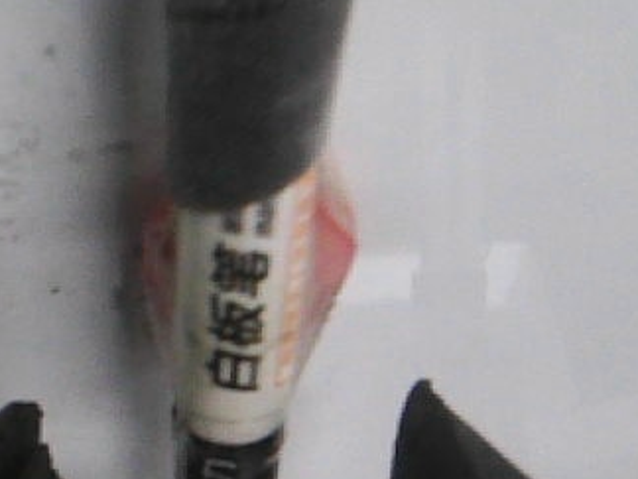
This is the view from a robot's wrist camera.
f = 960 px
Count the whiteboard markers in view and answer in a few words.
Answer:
Just one marker
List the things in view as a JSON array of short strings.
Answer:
["whiteboard marker", "red object behind the marker", "white surface", "dark gripper fingers"]
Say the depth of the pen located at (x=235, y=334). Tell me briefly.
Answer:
About 0.112 m.
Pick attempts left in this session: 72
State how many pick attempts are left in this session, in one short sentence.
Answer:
There are 72 pick attempts left.
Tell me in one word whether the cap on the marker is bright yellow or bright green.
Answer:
Neither
